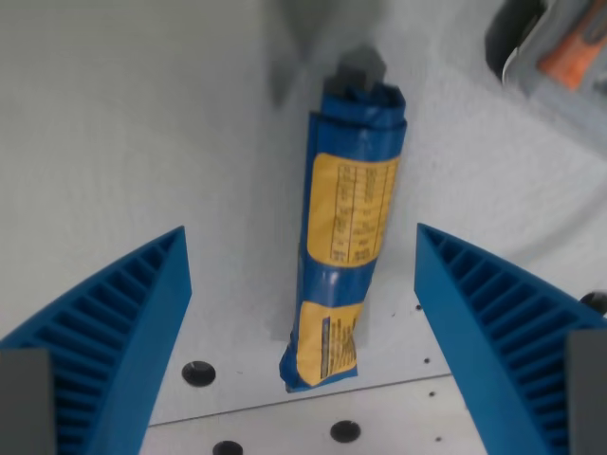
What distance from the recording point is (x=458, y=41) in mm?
233

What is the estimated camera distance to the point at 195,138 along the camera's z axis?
0.25 metres

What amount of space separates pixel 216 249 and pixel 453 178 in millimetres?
116

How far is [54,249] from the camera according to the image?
27.3 cm

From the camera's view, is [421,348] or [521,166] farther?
[421,348]

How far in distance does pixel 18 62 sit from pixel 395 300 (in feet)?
0.66

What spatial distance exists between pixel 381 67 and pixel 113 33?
108mm

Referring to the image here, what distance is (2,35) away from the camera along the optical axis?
0.744ft

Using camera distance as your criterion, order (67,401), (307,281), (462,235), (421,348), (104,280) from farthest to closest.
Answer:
1. (421,348)
2. (462,235)
3. (307,281)
4. (104,280)
5. (67,401)

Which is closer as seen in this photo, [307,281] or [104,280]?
[104,280]

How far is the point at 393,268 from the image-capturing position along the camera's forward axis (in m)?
0.28

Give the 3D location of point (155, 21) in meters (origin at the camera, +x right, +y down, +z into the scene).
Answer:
(-0.059, -0.083, 0.226)

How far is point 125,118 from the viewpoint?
0.24 meters

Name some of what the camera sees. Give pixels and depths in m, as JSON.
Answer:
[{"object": "white worktop", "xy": [114, 124], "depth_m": 0.245}, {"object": "rolled blue bag", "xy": [347, 227], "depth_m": 0.234}]

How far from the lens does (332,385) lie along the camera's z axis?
0.32m

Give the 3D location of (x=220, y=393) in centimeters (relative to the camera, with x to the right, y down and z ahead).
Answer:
(-4.8, 8.9, 32.0)

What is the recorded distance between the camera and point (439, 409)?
331 millimetres
